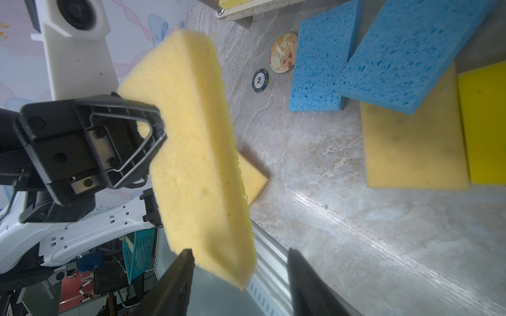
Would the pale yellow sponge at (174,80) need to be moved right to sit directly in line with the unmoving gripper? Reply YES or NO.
YES
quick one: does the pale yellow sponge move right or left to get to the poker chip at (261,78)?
right
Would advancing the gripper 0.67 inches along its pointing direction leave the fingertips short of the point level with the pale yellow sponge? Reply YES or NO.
YES
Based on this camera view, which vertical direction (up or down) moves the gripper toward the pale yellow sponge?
up
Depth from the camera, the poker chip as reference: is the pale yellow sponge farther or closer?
closer
